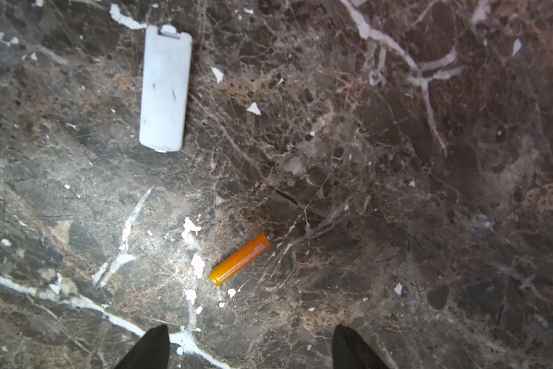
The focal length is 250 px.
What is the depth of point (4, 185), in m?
0.15
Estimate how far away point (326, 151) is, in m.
0.16
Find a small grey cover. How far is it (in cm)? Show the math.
Pixel: (165, 88)
Endpoints: (142, 87), (187, 90)
Size in the image = √((187 − 142)² + (90 − 87)²) = 45 px
Physical size ≈ 2.6 cm
Depth = focal length × physical size ÷ size in the image = 250 × 2.6 ÷ 45 = 14.4 cm
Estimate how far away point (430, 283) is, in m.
0.17
